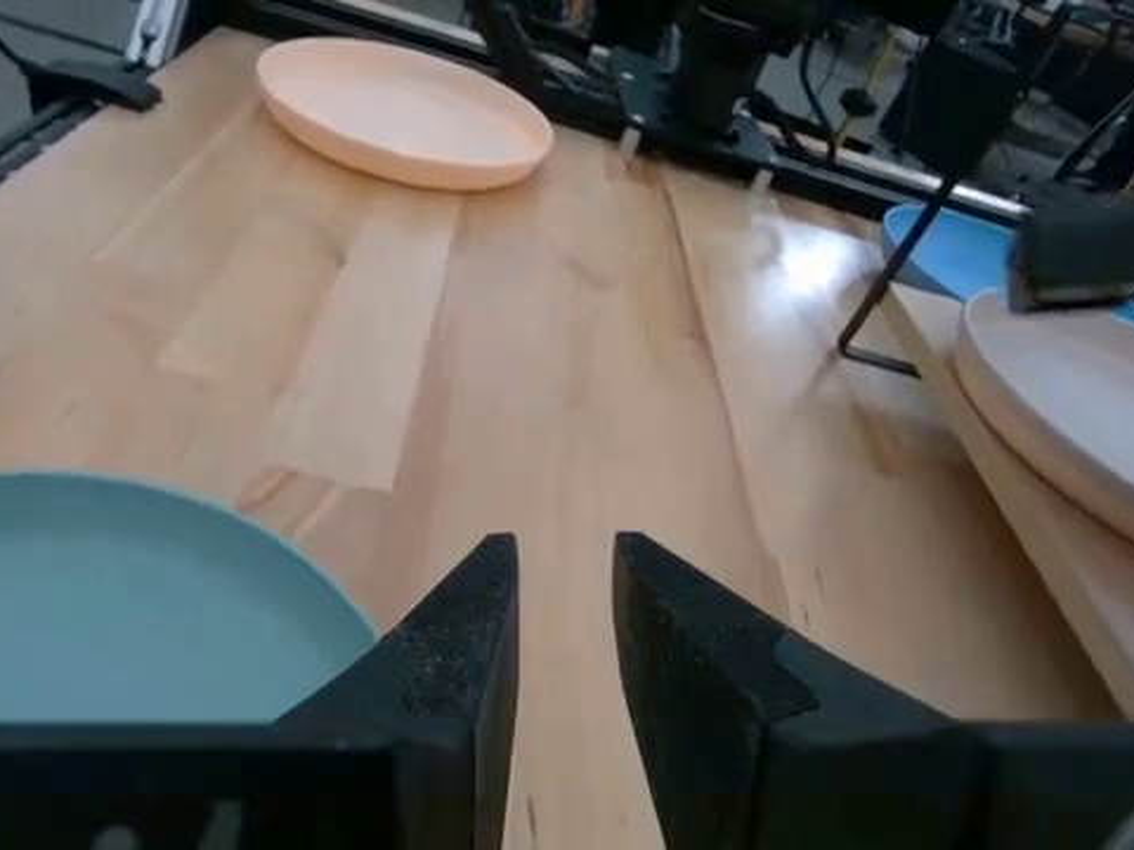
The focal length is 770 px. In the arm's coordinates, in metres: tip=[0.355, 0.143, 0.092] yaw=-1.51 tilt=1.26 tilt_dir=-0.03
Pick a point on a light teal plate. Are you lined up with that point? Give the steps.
Light teal plate: at (36, 593)
Where the gripper would land if lowered straight down: below the picture
Offset right in the picture: about -0.107 m
Offset up in the picture: about 0.054 m
Picture right, in the arm's axes = (cos(yaw), sin(yaw)) = (cos(-1.51), sin(-1.51)) = (0.061, -0.998)
Picture up, in the arm's axes = (-sin(yaw), cos(yaw)) = (0.998, 0.061)
Move = offset right * picture right + offset up * picture up = -0.107 * (0.061, -0.998) + 0.054 * (0.998, 0.061) = (0.047, 0.110) m
Target = tip + move = (0.355, 0.143) + (0.047, 0.110) = (0.402, 0.253) m
Distance to move = sqrt(0.047^2 + 0.110^2) = 0.120 m
Lined up (within 0.02 m)? 0.120 >= 0.02, so no
